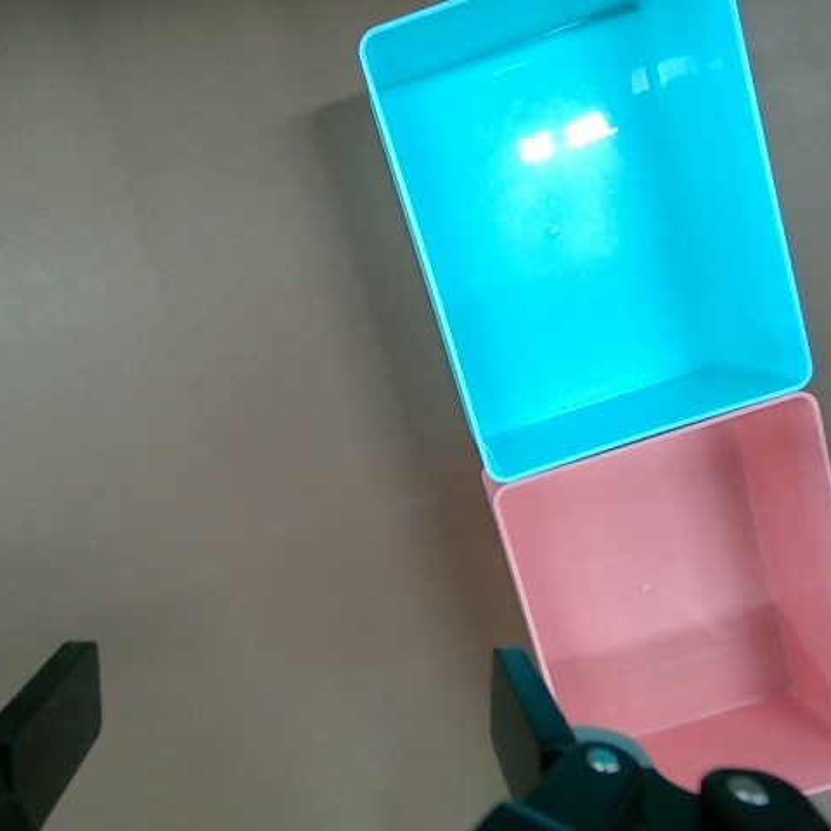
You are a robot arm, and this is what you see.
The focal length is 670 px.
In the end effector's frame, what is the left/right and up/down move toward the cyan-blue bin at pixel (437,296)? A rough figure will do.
78 millimetres to the right and 108 millimetres up.

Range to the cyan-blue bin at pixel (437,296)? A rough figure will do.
About 471 millimetres.

